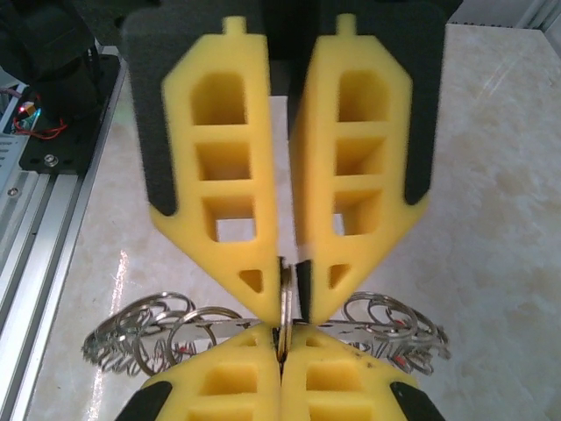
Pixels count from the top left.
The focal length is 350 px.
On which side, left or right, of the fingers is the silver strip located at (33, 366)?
left
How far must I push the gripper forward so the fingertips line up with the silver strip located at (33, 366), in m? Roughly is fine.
0.13 metres
